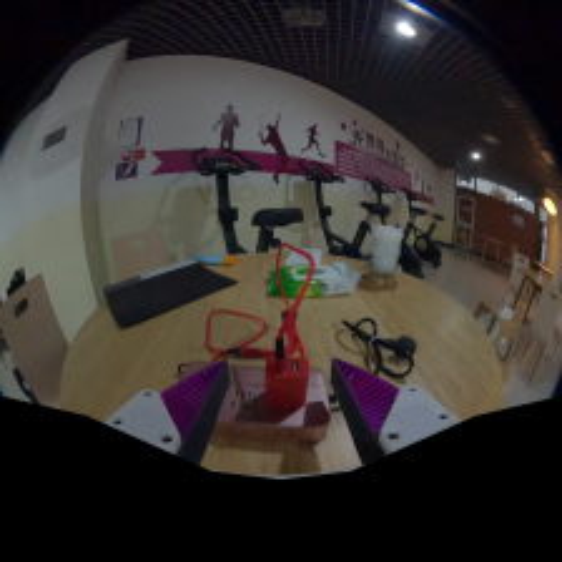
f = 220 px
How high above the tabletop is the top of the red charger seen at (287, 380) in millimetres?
Measured up from the tabletop, the highest point of the red charger seen at (287, 380) is at 83 millimetres.
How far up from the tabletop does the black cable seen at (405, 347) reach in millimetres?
As it sits, the black cable seen at (405, 347) is 31 millimetres tall.
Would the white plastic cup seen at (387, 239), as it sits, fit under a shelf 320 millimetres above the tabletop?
yep
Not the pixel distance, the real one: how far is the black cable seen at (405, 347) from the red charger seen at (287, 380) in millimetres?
The black cable seen at (405, 347) and the red charger seen at (287, 380) sit about 196 millimetres from each other.
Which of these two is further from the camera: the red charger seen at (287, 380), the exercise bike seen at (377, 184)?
Seen from the camera, of the red charger seen at (287, 380) and the exercise bike seen at (377, 184) the further one is the exercise bike.
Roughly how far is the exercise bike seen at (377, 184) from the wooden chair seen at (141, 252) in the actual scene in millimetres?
Measured in 3D, the distance from the exercise bike seen at (377, 184) to the wooden chair seen at (141, 252) is 2992 millimetres.
